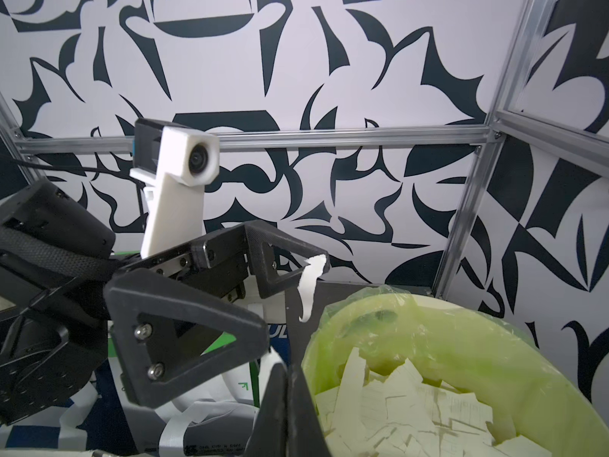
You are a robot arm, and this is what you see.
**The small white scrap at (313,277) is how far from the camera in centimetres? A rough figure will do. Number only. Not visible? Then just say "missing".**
19

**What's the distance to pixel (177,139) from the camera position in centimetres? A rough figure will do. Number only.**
14

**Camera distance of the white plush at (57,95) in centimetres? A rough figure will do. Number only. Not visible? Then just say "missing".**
missing

